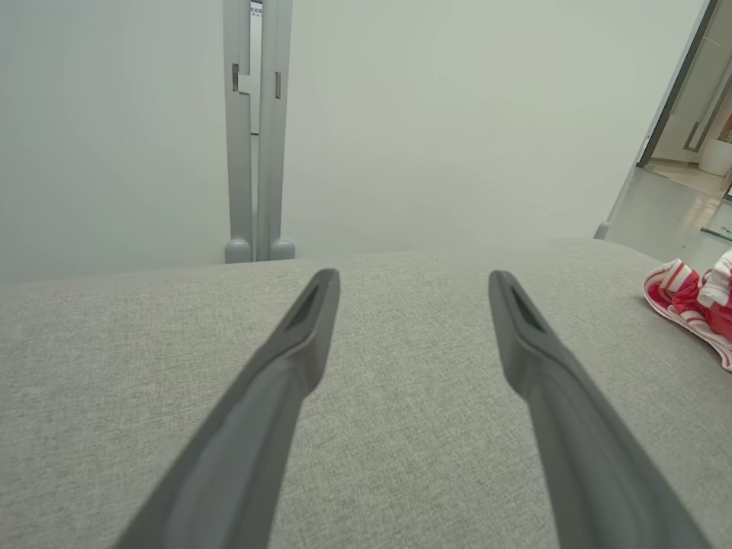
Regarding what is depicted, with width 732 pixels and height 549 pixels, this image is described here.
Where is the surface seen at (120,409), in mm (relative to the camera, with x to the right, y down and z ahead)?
(-120, 66, 192)

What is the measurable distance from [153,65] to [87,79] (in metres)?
0.076

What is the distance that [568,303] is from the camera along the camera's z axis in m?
0.340

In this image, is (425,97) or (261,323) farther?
(425,97)

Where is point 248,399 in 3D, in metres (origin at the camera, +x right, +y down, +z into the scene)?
(-0.020, 0.022, 0.068)

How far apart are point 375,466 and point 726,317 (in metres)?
0.334

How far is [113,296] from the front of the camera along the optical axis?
27.6cm

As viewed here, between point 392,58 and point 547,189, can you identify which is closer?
point 392,58

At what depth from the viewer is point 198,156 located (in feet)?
1.797

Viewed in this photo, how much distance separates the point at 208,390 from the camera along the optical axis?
208 mm

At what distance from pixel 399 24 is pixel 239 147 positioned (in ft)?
0.995

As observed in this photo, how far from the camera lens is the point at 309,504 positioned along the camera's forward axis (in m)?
0.163

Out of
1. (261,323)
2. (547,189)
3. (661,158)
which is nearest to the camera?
(261,323)

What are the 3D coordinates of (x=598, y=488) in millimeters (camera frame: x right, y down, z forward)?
(35, 33, 53)

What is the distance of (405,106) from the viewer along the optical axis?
0.613 m

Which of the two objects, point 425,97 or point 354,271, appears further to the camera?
point 425,97

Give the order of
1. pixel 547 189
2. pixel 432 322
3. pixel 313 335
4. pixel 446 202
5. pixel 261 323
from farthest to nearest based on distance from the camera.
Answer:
1. pixel 547 189
2. pixel 446 202
3. pixel 432 322
4. pixel 261 323
5. pixel 313 335

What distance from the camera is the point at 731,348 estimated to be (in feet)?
0.966

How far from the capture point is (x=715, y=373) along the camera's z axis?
278mm

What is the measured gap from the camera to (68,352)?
0.220 metres

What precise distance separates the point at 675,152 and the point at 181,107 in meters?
4.502

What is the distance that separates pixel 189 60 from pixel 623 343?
23.14 inches

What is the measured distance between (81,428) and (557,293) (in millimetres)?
370
